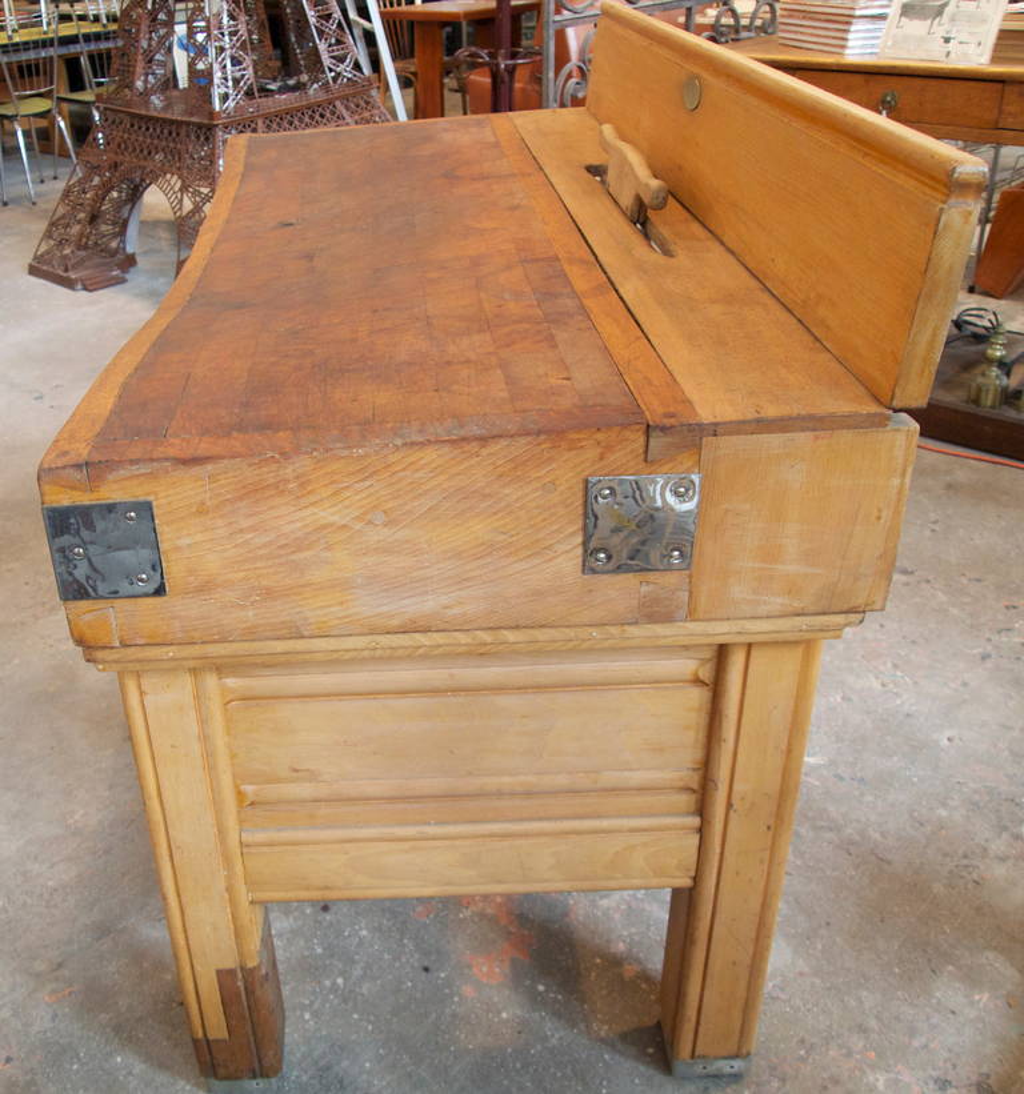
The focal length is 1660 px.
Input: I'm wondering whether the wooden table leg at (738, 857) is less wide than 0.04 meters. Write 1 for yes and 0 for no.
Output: 0
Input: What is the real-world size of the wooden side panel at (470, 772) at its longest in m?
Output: 0.43 meters.
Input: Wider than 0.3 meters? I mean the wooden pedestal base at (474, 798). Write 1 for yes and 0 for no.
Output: 1
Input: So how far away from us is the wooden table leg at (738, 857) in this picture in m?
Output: 1.58 meters.
